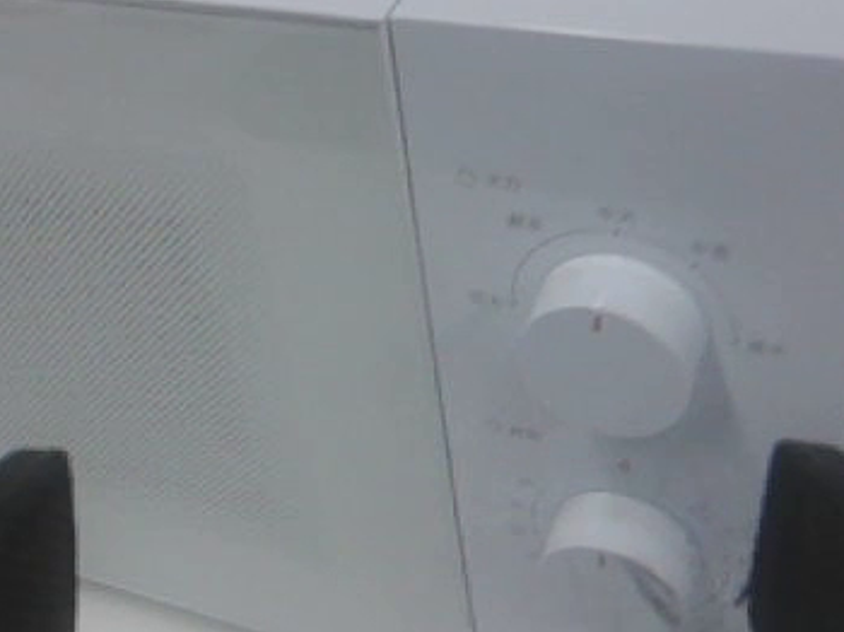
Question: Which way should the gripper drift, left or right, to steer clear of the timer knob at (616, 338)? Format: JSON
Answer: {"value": "left"}

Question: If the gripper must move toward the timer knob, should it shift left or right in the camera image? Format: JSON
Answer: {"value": "right"}

